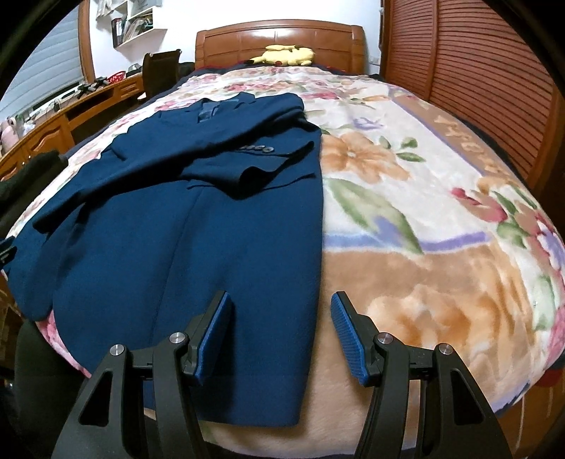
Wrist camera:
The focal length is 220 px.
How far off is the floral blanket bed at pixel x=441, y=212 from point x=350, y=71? 1764 millimetres
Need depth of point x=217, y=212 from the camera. 166 millimetres
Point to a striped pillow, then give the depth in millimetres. I can't spot any striped pillow.
